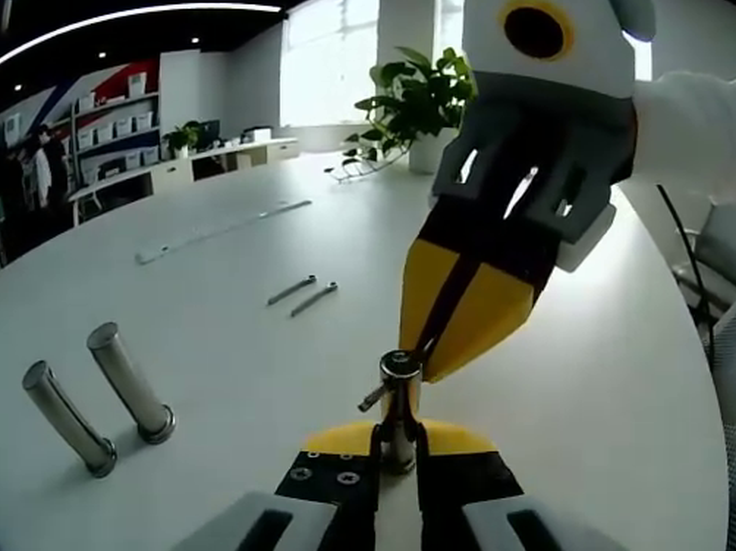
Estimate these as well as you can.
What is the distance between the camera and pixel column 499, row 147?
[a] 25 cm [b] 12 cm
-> b
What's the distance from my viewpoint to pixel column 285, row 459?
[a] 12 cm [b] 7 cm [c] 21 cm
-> a
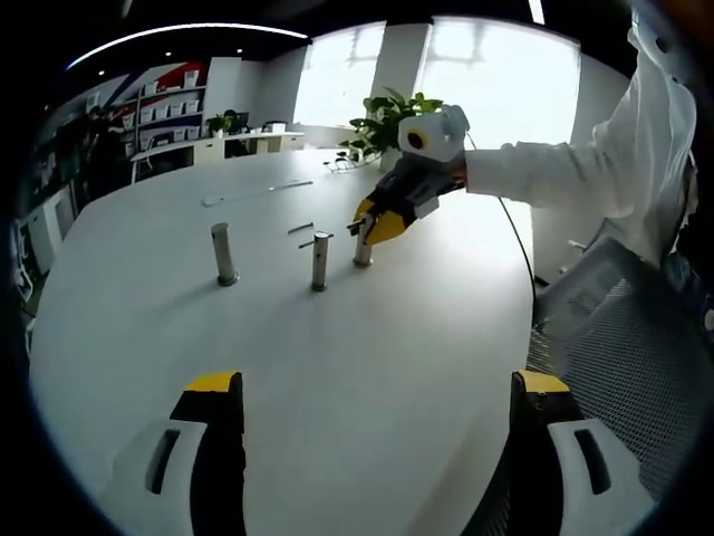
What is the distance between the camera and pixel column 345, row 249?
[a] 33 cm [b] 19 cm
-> a
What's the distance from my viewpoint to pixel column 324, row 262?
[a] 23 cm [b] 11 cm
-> a
